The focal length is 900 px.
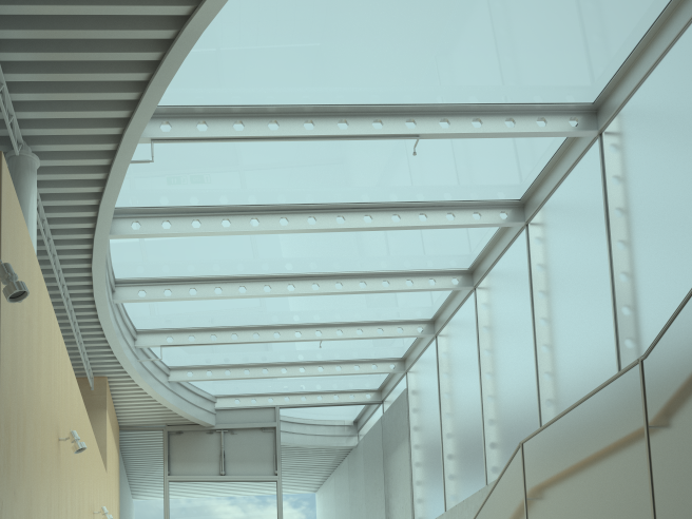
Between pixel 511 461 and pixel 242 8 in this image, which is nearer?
pixel 511 461

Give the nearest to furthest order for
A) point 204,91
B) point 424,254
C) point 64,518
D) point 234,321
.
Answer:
1. point 64,518
2. point 204,91
3. point 424,254
4. point 234,321

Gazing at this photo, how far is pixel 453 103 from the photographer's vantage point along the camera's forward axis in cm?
864

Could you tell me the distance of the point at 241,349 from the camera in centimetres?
1383

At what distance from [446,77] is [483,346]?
4.10 metres

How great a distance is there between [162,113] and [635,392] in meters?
5.03

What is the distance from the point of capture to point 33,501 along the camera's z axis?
18.3 ft

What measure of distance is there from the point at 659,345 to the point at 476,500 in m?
7.18

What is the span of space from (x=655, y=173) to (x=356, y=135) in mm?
2474

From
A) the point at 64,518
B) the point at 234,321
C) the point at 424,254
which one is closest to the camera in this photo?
the point at 64,518

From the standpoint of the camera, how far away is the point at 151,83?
22.6 ft

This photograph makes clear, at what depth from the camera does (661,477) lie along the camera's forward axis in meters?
4.15

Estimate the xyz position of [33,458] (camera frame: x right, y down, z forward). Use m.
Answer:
(-2.04, 1.23, 5.71)

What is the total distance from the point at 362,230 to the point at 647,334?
11.5ft

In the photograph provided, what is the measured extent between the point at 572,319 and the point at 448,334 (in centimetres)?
396

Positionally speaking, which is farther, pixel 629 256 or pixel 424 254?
pixel 424 254

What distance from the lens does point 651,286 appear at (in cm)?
766

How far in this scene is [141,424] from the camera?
50.9ft

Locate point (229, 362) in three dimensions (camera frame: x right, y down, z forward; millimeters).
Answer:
(-1825, 1539, 14325)

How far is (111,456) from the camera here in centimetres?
1310

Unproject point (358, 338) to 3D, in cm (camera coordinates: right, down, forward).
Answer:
(18, 109, 1325)

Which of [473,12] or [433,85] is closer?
[473,12]

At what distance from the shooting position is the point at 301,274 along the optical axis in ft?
37.8
